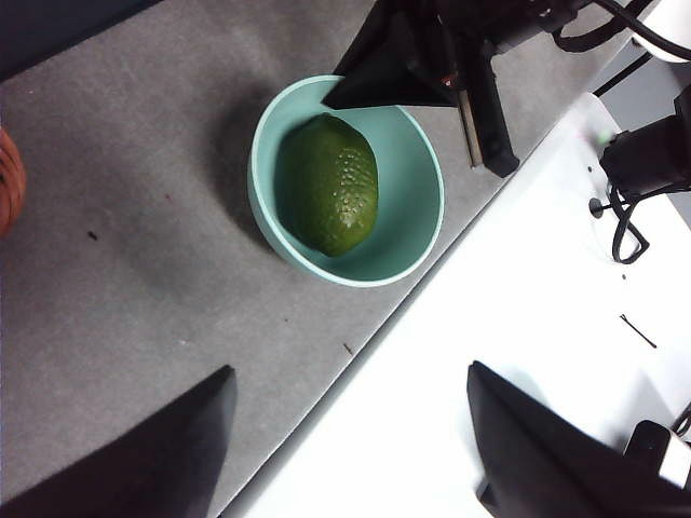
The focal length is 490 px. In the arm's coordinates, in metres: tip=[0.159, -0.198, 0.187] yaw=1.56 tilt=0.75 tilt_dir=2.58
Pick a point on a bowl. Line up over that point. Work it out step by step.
Bowl: at (404, 234)
Spot straight below the gripper: (219, 386)
Error right in the image ~ 0.098 m
Error up in the image ~ 0.090 m
Image right, in the arm's axes = (cos(yaw), sin(yaw)) = (cos(1.56), sin(1.56)) = (0.011, 1.000)
Image up, in the arm's axes = (-sin(yaw), cos(yaw)) = (-1.000, 0.011)
Move = error right * image right + error up * image up = 0.098 * (0.011, 1.000) + 0.090 * (-1.000, 0.011) = (-0.089, 0.099) m
Target = tip + move = (0.159, -0.198) + (-0.089, 0.099) = (0.070, -0.099) m
Length of the move = sqrt((-0.089)**2 + 0.099**2) = 0.133 m
Lined up before moving (within 0.02 m)? 0.133 >= 0.02, so no
